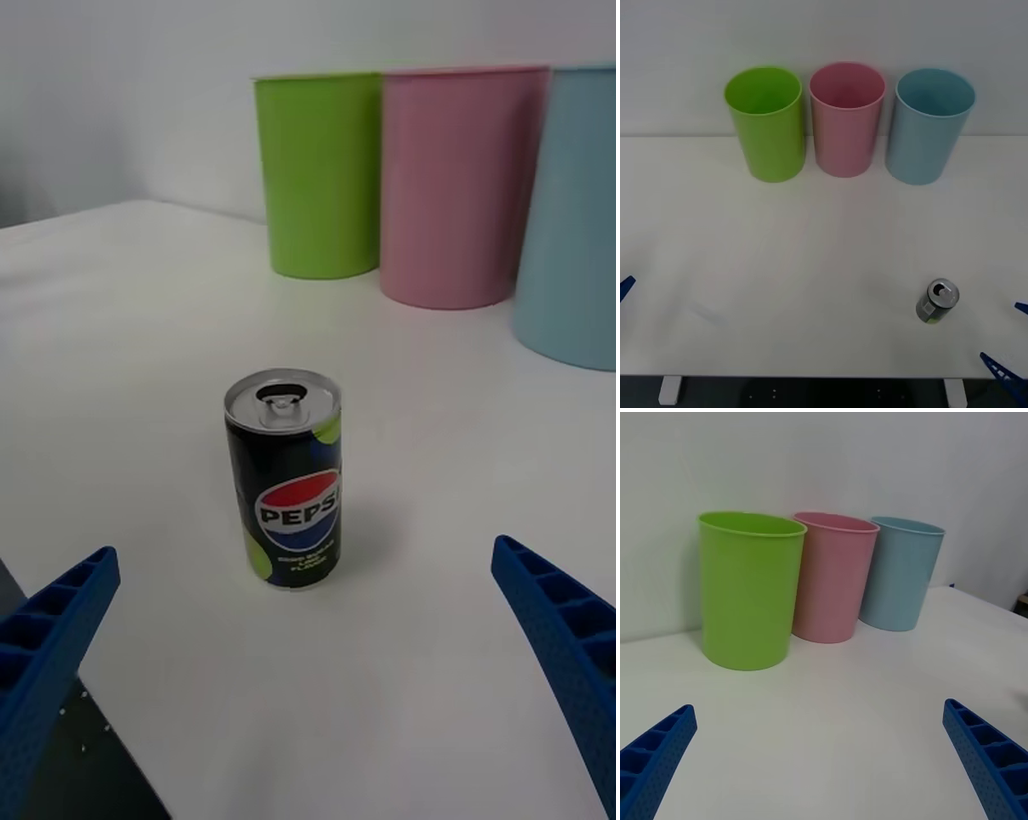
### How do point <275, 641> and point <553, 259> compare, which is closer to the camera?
Point <275, 641>.

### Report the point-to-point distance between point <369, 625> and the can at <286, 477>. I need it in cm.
8.7 centimeters.

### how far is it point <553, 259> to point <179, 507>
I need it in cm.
35.7 centimeters.

